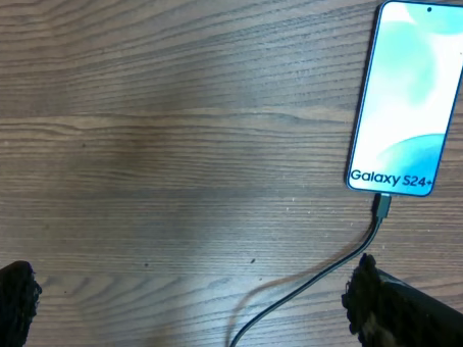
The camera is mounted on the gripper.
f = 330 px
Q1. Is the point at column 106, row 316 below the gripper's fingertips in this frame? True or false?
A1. True.

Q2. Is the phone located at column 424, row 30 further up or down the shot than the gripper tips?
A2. Up.

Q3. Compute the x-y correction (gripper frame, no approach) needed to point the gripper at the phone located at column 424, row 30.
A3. Right: 0.182 m, up: 0.053 m.

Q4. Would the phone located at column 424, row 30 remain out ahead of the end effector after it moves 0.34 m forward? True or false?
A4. False.

